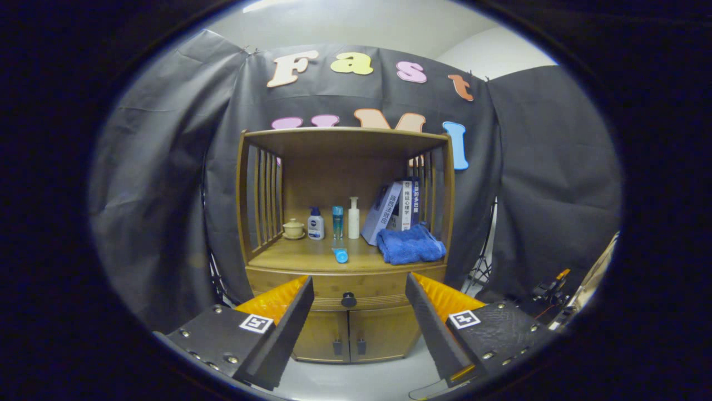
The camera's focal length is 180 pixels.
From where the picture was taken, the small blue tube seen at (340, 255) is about 45.2 cm away.
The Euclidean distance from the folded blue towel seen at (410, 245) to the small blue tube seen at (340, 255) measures 18.3 cm.
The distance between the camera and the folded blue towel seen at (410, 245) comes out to 45.1 cm.
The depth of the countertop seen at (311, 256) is 50.2 cm.
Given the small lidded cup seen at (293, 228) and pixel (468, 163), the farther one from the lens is pixel (468, 163).
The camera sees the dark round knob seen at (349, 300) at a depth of 38.9 cm.
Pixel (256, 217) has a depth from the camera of 48.0 cm.
